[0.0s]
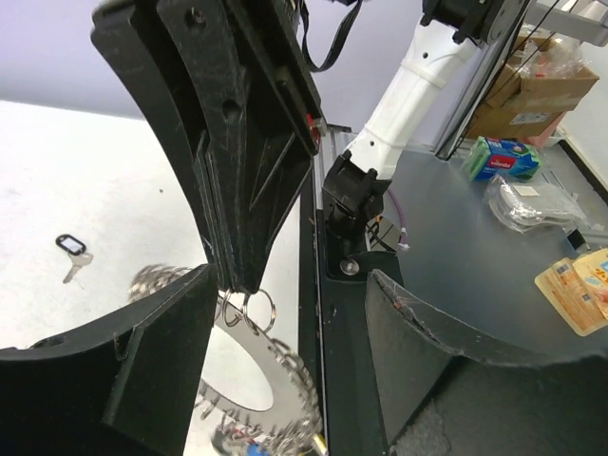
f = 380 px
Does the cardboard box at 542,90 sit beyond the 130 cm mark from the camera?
no

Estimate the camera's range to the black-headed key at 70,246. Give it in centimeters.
53.2 cm

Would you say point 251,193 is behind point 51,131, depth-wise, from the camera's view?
no

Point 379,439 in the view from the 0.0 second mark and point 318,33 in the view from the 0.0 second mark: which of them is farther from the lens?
point 318,33 in the view from the 0.0 second mark

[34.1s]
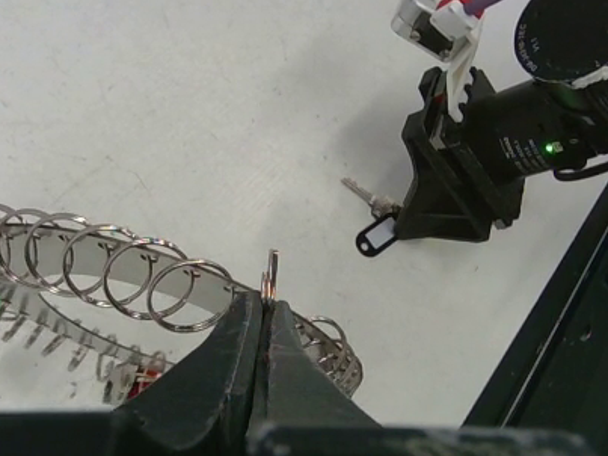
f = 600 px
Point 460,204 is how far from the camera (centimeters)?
39.4 cm

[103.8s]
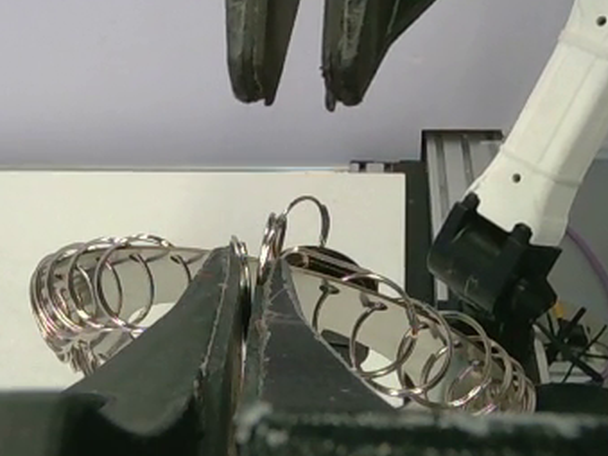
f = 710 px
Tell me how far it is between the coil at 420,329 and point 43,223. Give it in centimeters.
71.1 cm

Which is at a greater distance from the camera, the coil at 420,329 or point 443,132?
point 443,132

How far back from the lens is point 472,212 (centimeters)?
52.7 cm

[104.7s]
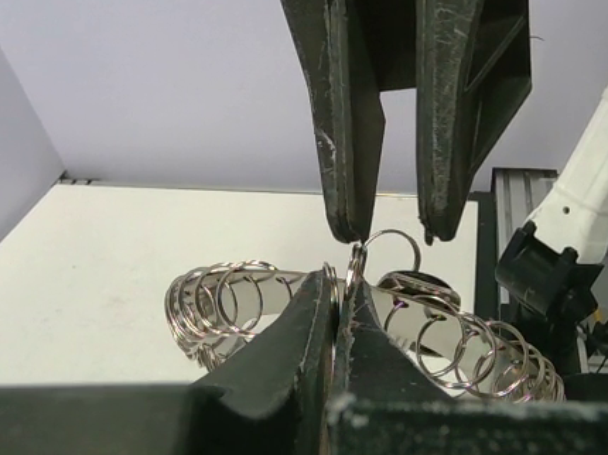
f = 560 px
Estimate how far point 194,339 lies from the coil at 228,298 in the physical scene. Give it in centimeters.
2.0 cm

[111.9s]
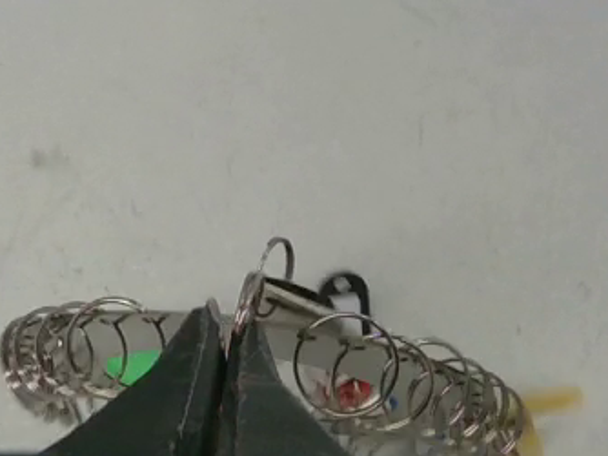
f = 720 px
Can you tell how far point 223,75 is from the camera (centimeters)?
37.4 cm

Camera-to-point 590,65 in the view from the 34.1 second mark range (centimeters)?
29.0 cm

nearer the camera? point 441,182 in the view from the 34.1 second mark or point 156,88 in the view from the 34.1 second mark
point 441,182 in the view from the 34.1 second mark

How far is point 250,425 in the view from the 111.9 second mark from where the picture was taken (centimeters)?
8.7 cm

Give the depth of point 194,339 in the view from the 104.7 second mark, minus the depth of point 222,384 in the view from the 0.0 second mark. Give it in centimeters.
-26.4 cm

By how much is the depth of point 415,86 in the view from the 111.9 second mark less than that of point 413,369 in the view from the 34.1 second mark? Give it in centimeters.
6.0 cm

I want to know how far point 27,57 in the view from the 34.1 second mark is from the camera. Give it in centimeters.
42.7 cm

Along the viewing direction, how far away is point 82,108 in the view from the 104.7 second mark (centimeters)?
91.8 cm

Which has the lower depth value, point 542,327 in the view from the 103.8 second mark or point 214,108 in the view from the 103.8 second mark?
point 542,327 in the view from the 103.8 second mark

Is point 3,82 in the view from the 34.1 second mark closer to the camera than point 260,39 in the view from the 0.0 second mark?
no

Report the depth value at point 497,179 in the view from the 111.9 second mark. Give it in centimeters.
34.8 cm

